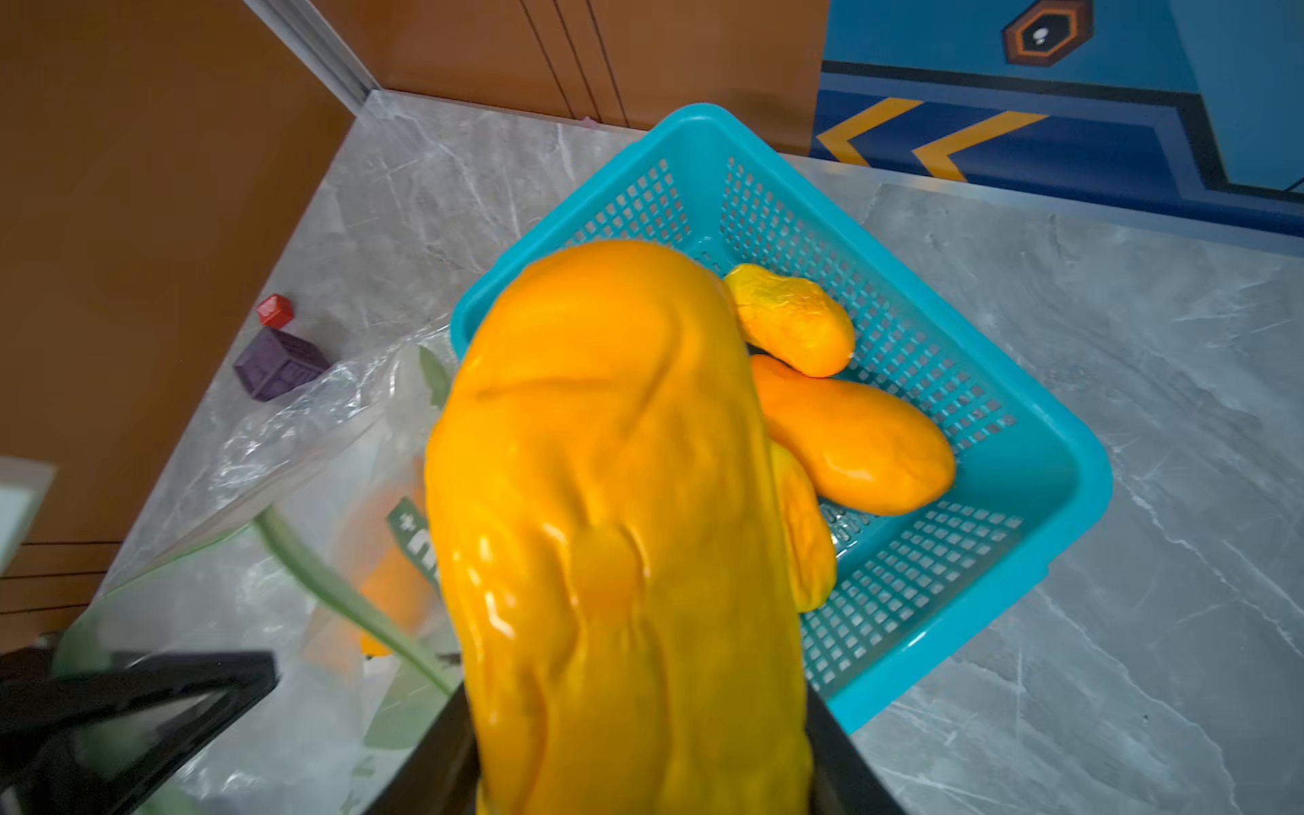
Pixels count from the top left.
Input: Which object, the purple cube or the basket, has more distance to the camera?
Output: purple cube
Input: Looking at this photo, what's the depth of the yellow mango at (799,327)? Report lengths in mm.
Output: 315
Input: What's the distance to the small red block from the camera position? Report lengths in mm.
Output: 530
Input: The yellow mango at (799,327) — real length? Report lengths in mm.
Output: 108
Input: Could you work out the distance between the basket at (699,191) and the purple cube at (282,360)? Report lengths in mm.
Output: 435
